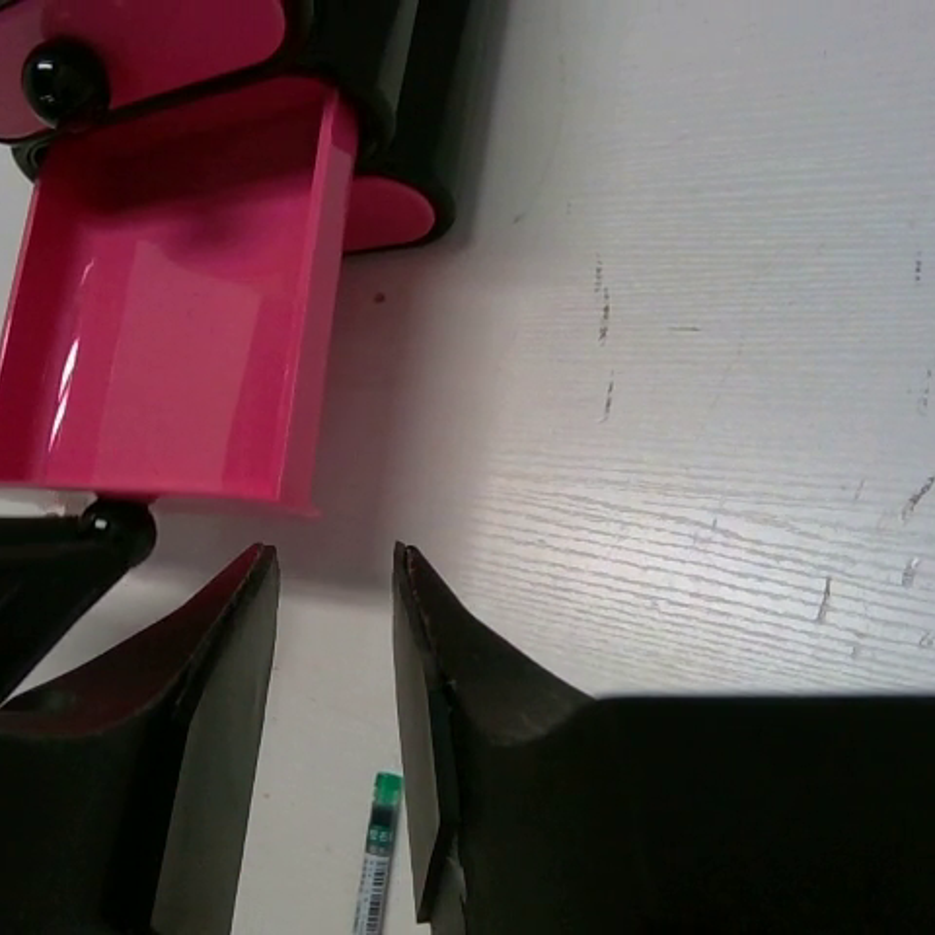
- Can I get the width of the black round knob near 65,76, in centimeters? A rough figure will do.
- 3 cm
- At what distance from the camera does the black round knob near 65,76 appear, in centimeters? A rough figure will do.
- 27 cm
